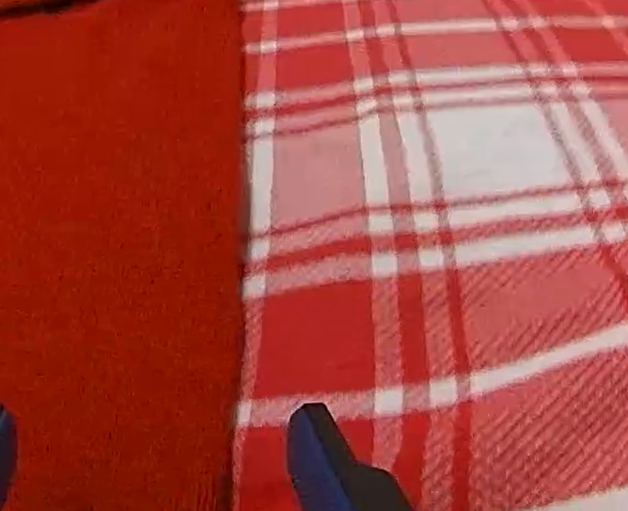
the spot at (54, 482) depth from viewpoint:
13 cm
depth of the spot at (342, 119):
21 cm
the spot at (568, 448) distance from viewpoint:
13 cm
